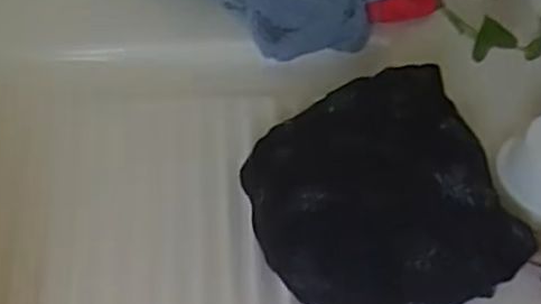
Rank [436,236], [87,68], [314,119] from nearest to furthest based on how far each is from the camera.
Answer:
[436,236]
[314,119]
[87,68]

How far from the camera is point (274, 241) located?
0.397 metres

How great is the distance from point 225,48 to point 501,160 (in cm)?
20.5

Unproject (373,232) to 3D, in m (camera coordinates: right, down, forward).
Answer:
(0.052, 0.041, 0.368)

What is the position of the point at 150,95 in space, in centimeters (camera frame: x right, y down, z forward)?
(-8.3, -3.9, 49.7)

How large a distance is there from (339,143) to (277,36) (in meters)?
0.156

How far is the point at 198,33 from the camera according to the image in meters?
0.523

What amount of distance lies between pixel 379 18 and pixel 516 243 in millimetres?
200

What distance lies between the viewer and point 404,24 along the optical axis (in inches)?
21.11

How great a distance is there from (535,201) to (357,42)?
0.170 m

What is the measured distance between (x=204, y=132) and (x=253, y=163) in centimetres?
10.3

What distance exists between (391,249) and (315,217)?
4.2 cm

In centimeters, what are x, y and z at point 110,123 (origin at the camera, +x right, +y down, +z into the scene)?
(-11.6, -2.0, 51.6)

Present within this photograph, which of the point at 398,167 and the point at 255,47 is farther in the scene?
the point at 255,47

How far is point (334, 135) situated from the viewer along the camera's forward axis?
1.276ft

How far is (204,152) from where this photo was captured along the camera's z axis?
0.538 meters

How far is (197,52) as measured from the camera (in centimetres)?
51.7

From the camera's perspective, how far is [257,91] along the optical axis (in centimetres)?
51.2

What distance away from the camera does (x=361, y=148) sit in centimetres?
37.7

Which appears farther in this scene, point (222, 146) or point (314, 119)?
point (222, 146)

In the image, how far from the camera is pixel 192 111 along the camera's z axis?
1.676 feet

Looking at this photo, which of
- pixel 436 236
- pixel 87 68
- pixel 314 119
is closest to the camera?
pixel 436 236
